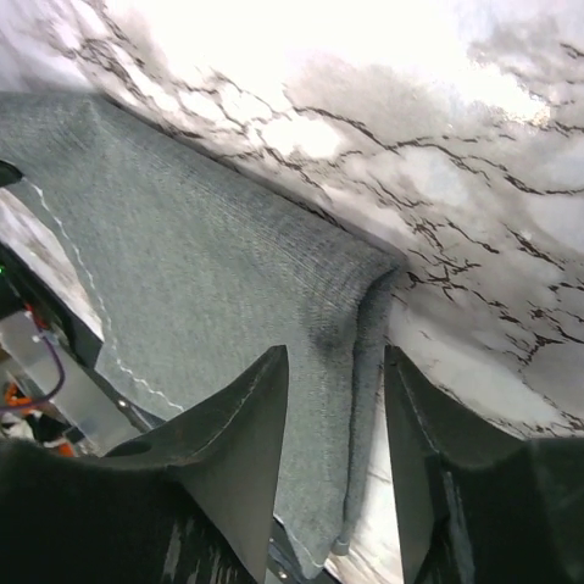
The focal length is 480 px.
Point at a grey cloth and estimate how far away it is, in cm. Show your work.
Pixel: (202, 270)
Edge pixels: (23, 94), (371, 435)
Size in pixels = sqrt((371 - 23)^2 + (435 - 94)^2) = 487 px
Actual size: about 22.6 cm
Distance from the camera = focal length * actual size / size in pixels = 480 * 22.6 / 487 = 22.3 cm
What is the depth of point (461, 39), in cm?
10.3
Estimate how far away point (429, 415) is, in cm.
9.0
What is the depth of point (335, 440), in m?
0.197
